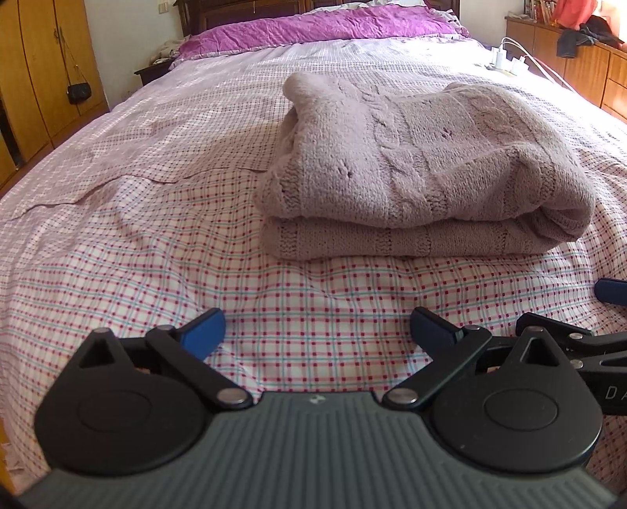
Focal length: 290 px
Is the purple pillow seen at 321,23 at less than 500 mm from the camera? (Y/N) N
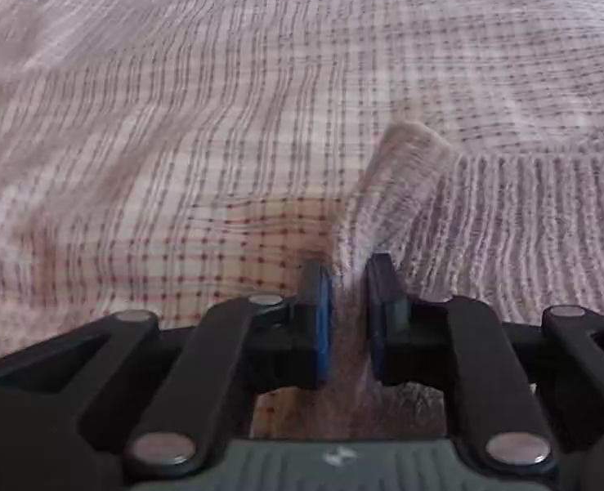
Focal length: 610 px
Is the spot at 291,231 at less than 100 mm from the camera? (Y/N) N
